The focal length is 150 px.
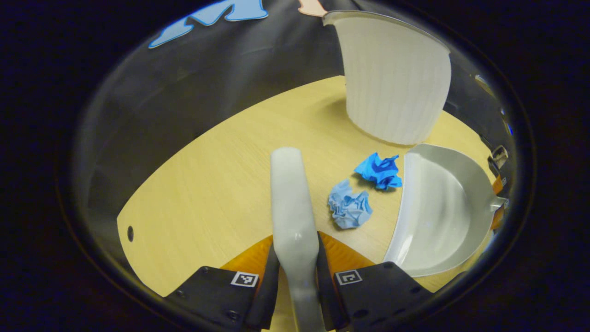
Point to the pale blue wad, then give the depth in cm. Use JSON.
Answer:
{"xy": [349, 210], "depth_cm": 12.9}

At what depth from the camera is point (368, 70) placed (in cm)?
14.0

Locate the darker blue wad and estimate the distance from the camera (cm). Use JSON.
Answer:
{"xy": [379, 170], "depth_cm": 16.3}

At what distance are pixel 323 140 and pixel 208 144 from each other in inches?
9.79

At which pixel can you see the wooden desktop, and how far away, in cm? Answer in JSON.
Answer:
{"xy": [207, 184], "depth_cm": 21.0}

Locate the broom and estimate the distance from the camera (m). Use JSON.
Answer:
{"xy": [291, 203], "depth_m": 0.123}

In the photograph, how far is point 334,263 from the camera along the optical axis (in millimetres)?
80

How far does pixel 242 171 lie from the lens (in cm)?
22.0

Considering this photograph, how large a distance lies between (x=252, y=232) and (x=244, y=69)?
0.426m

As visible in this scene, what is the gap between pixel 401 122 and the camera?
172mm

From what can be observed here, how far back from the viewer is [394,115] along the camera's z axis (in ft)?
0.555

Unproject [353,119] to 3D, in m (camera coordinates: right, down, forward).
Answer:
(0.113, -0.106, 0.253)

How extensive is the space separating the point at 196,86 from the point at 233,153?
0.776 ft

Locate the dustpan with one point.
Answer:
(443, 207)

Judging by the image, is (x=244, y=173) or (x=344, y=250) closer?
(x=344, y=250)

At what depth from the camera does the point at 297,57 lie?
0.361m

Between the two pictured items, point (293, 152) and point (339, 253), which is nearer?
point (339, 253)

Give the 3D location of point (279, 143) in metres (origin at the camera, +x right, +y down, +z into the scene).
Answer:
(-0.027, -0.051, 0.255)

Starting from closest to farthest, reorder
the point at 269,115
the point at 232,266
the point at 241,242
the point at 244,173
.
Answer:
the point at 232,266, the point at 241,242, the point at 244,173, the point at 269,115

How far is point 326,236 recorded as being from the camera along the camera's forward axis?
0.123 metres

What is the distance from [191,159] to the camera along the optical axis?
0.263 meters

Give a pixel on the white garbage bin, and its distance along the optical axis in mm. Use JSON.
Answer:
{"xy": [396, 78], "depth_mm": 119}

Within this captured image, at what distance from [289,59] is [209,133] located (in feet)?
1.181
